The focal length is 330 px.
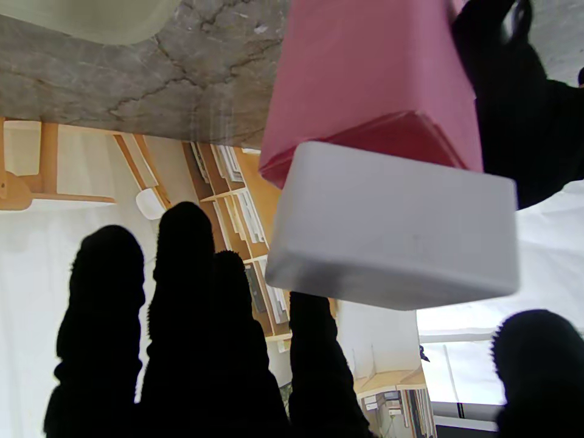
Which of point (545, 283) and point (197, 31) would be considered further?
point (545, 283)

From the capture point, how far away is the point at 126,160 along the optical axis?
45.2 centimetres

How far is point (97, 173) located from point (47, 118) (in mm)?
87

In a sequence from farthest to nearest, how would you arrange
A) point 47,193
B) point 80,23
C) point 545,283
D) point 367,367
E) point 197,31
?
point 545,283 → point 367,367 → point 47,193 → point 197,31 → point 80,23

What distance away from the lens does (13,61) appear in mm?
278

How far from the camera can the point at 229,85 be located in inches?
15.65

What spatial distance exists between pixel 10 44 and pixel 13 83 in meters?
0.067

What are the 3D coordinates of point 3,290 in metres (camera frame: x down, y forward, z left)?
(0.070, 0.296, 0.283)

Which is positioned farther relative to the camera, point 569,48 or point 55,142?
point 569,48

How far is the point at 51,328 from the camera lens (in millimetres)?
312

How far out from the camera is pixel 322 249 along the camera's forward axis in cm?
8.7

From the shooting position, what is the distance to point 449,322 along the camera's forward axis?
1.566 metres

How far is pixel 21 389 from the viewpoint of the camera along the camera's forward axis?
0.279m

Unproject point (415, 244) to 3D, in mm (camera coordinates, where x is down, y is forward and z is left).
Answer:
(7, 89, -31)

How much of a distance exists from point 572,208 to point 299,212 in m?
1.695

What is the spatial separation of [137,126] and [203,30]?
8.59 inches

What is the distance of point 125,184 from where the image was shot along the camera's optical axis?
0.435m
